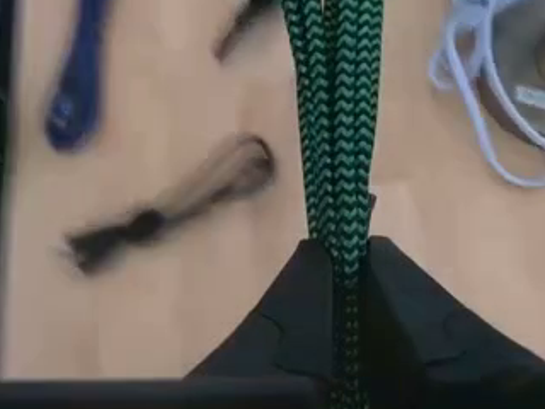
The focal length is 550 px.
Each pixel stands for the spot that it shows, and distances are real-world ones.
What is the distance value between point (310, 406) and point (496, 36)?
0.314 metres

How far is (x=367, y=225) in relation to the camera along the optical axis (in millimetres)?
99

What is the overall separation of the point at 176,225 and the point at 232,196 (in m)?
0.036

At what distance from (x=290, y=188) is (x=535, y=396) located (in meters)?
0.282

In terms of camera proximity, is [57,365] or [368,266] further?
[57,365]

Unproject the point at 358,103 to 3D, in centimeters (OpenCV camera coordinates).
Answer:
(1.5, -1.8, 9.7)

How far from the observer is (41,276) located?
1.079 ft

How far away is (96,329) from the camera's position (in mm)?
316

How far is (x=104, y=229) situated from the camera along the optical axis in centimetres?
31.7

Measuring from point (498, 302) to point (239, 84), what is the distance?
0.644 feet

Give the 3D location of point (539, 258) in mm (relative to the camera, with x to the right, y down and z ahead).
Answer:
(142, 28, 292)

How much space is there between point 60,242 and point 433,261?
0.709 ft

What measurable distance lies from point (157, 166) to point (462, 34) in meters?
0.194

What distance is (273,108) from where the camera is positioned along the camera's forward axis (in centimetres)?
33.7

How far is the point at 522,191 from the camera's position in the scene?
11.89 inches

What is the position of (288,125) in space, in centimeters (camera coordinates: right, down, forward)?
(1.0, -4.8, 33.3)

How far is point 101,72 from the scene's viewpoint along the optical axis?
359 millimetres

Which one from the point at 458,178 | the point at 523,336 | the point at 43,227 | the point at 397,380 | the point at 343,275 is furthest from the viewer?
the point at 43,227

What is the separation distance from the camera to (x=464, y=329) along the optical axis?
0.069 meters

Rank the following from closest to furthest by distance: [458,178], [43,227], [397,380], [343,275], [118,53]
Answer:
[397,380], [343,275], [458,178], [43,227], [118,53]

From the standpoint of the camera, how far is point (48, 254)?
13.08 inches

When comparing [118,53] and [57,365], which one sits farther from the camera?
[118,53]

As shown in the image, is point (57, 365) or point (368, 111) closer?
point (368, 111)
